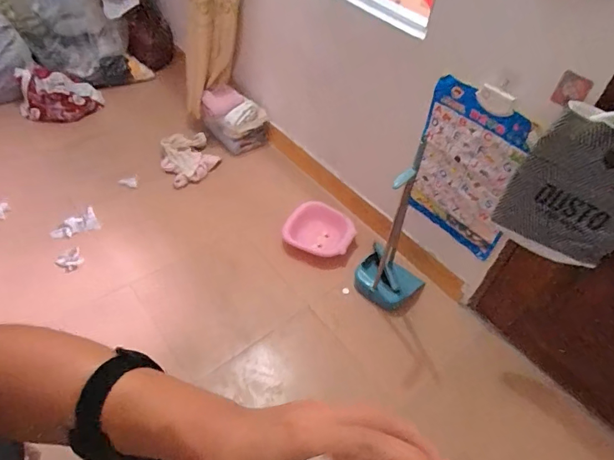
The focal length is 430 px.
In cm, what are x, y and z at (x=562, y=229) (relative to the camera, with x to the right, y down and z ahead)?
(69.7, -0.2, 115.0)

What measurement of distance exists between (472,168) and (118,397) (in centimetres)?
132.4

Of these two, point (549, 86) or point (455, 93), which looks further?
point (455, 93)

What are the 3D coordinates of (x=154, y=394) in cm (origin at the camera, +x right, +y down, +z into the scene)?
(-10.7, 11.6, 30.6)

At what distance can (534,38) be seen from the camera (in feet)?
3.647

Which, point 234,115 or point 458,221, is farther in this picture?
point 234,115

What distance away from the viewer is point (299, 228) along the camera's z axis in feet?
6.286

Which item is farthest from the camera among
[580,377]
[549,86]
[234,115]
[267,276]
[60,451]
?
[234,115]

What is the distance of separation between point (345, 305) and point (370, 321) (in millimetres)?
115

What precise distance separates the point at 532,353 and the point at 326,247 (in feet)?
2.899

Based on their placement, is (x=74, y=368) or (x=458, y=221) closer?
(x=74, y=368)

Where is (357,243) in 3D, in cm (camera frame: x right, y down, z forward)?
(22.1, 5.9, 186.3)

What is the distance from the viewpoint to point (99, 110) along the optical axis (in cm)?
259.1

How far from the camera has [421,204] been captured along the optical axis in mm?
1606

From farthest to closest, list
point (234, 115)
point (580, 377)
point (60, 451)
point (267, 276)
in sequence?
point (234, 115) → point (267, 276) → point (580, 377) → point (60, 451)

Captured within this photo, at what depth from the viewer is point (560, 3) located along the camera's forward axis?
3.311ft

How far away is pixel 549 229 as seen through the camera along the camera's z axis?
1.177 meters

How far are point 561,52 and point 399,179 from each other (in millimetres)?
505

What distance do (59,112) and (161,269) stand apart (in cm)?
123.6

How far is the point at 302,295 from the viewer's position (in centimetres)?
172.9

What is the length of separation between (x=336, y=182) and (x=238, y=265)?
0.635m

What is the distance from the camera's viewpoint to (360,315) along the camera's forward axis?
5.427 feet

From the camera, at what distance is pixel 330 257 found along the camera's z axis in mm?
1842
